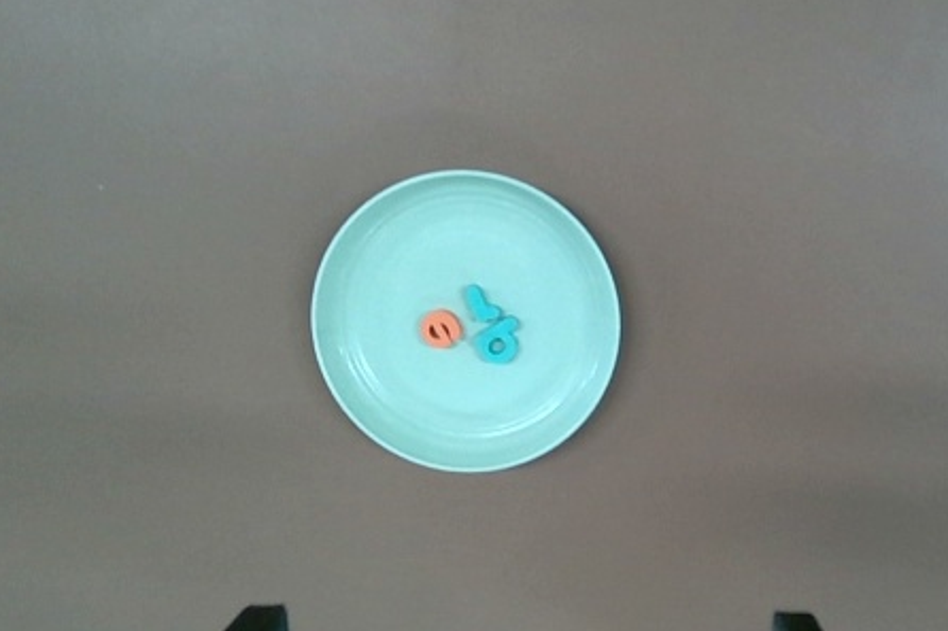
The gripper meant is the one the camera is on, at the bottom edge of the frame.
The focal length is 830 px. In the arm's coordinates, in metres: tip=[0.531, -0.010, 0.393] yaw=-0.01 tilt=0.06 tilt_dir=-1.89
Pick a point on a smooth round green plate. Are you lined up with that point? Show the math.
Smooth round green plate: pixel (443, 232)
Going straight down, the gripper lands at: (580, 318)
Offset right in the picture: about -0.089 m
Offset up in the picture: about 0.057 m
Picture right, in the arm's axes = (cos(yaw), sin(yaw)) = (cos(-0.01), sin(-0.01)) = (1.000, -0.010)
Picture up, in the arm's axes = (-sin(yaw), cos(yaw)) = (0.010, 1.000)
Move = offset right * picture right + offset up * picture up = -0.089 * (1.000, -0.010) + 0.057 * (0.010, 1.000) = (-0.088, 0.058) m
Target = tip + move = (0.531, -0.010) + (-0.088, 0.058) = (0.443, 0.048) m
Distance to move = sqrt((-0.088)^2 + 0.058^2) = 0.105 m
Lined up (within 0.02 m)? 0.105 >= 0.02, so no
